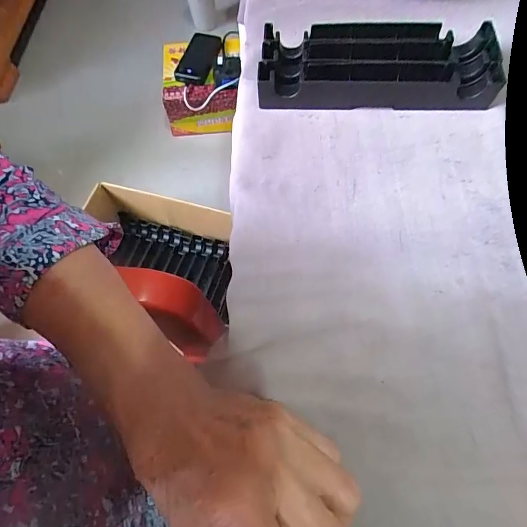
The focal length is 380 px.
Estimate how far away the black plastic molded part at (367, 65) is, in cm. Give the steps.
Endpoints: (258, 65), (503, 65)
True span: about 21.3 cm
Apparent span = 503 - 258 = 245 px
Depth = focal length * true span / apparent span = 380 * 21.3 / 245 = 33.0 cm
